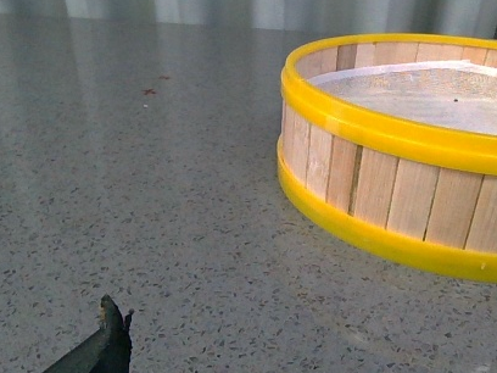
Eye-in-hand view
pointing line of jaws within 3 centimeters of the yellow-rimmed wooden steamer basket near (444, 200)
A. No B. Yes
A
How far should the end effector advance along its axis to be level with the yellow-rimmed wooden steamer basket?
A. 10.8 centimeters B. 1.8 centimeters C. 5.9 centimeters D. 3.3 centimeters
A
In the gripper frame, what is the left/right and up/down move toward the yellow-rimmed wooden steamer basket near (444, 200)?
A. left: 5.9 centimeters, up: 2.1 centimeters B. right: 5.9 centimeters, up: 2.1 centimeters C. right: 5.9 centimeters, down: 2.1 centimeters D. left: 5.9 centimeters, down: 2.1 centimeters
C
